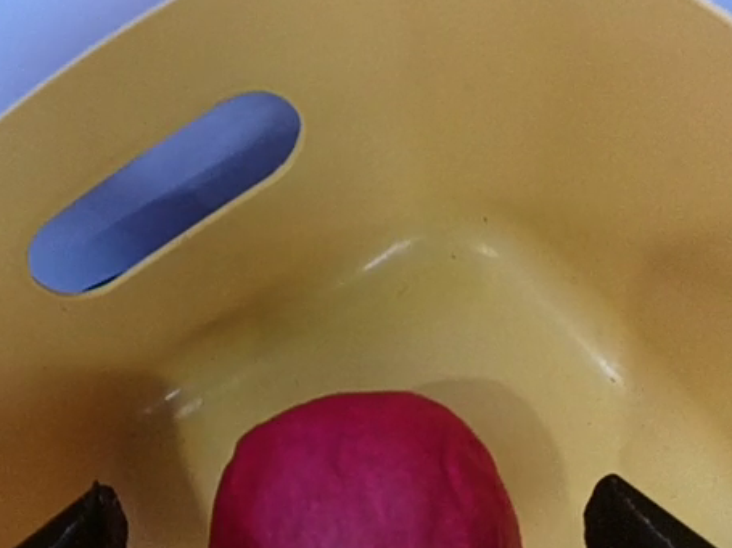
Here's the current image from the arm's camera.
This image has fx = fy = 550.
If the yellow bin located at <563, 209> were pushed to the right in the image, would it end up nearer the photo's centre?
Answer: no
If the photo were mistakenly rotated 180 degrees and then flipped top-to-bottom, which side of centre would the yellow bin located at <563, 209> be on, right or left?
Answer: left
